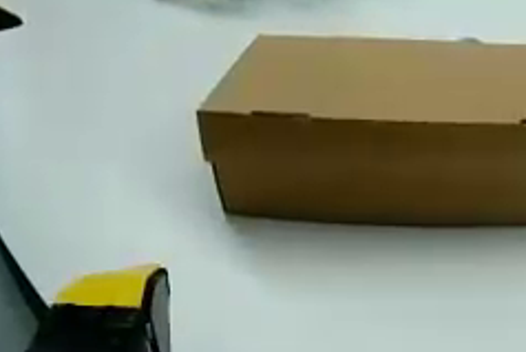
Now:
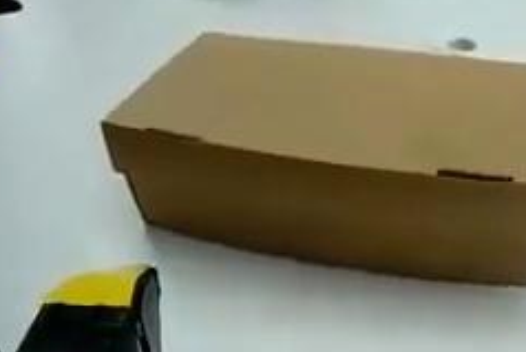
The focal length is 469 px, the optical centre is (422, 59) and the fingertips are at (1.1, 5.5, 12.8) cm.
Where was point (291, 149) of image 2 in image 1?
[387, 117]
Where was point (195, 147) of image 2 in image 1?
[303, 123]
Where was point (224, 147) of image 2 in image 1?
[331, 120]
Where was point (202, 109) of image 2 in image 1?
[291, 93]
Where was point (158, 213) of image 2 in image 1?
[239, 198]
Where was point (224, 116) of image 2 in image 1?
[318, 96]
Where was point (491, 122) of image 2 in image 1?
out of view
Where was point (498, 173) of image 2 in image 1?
out of view
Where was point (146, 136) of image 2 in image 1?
[250, 119]
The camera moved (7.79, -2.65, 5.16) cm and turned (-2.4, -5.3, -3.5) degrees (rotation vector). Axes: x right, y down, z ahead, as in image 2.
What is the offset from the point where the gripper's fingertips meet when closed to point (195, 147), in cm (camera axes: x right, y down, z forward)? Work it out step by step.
In image 1: (303, 123)
Lens distortion: too large to triangulate
Depth by eye ≈ 24.6 cm
Right of the camera ≈ -13.2 cm
Down from the camera ≈ 5.1 cm
Offset = (right, down, depth) − fingertips = (-13.2, 5.1, 24.6) − (1.1, 5.5, 12.8) = (-14.3, -0.4, 11.8) cm
Between the fingers? no
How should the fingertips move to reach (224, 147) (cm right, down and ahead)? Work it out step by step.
In image 1: (331, 120)
Lens distortion: too large to triangulate
Depth by eye ≈ 24.4 cm
Right of the camera ≈ -11.2 cm
Down from the camera ≈ 4.9 cm
Offset = (right, down, depth) − fingertips = (-11.2, 4.9, 24.4) − (1.1, 5.5, 12.8) = (-12.3, -0.6, 11.6) cm
Between the fingers? no
